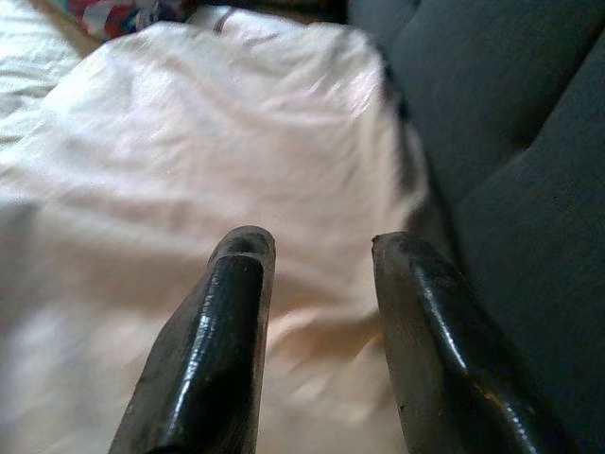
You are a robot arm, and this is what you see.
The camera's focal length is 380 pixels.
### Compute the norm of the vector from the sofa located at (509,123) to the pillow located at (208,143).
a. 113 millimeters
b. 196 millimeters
b

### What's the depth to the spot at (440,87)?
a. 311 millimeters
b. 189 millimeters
a

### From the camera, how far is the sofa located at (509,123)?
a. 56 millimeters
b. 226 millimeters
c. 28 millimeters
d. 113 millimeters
b

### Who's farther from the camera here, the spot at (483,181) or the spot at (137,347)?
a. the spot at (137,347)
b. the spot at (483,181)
b

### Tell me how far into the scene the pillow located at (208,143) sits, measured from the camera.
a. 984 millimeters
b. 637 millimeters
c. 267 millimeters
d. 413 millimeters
c

